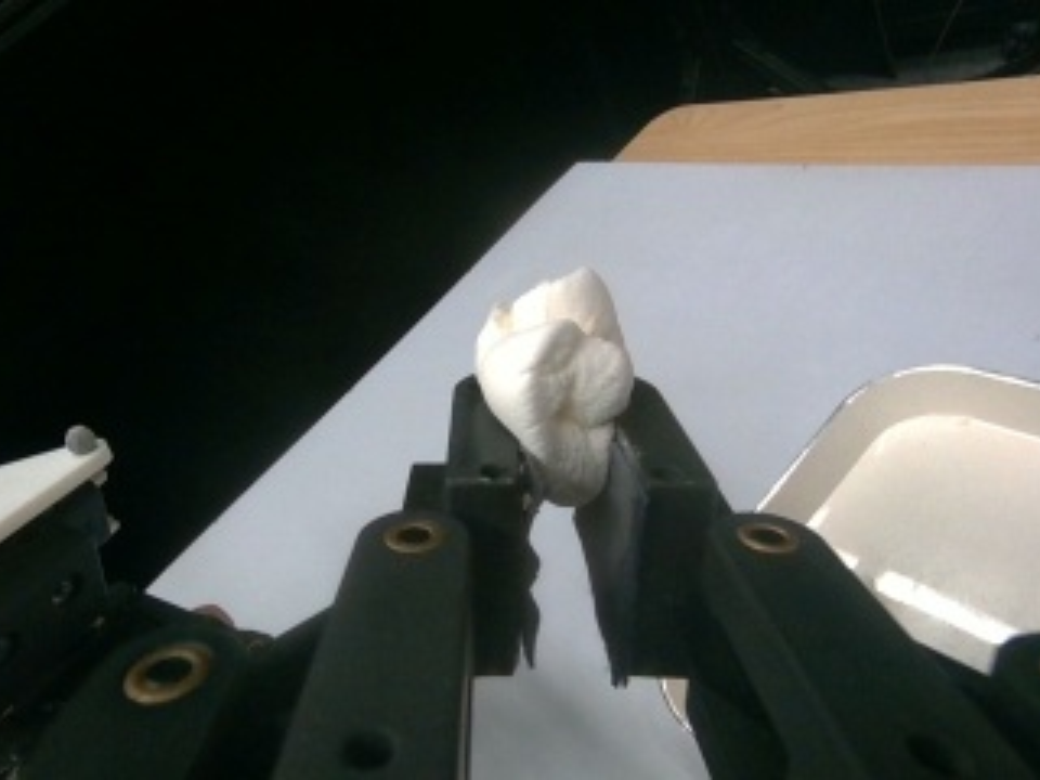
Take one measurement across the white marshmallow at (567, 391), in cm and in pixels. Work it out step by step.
Physical size ≈ 1.9 cm
Edge pixels: (501, 425), (629, 361)
Size in the image = √((629 - 501)² + (425 - 361)²) = 143 px
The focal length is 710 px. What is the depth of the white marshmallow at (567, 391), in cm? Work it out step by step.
Depth = focal length · physical size / size in the image = 710 · 1.9 / 143 = 9.4 cm
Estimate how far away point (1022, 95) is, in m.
0.363
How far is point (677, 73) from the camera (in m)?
1.254
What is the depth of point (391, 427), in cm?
44.1
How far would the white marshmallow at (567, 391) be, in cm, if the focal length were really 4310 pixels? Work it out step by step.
Depth = focal length · physical size / size in the image = 4310 · 1.9 / 143 = 57.3 cm
